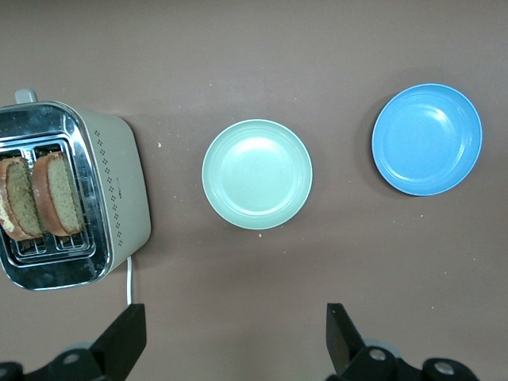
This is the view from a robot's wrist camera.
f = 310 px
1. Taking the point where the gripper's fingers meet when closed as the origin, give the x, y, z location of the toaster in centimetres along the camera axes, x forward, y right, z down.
(25.5, -20.7, -13.2)
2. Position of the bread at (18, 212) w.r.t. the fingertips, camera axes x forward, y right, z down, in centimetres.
(20.4, -27.7, -4.0)
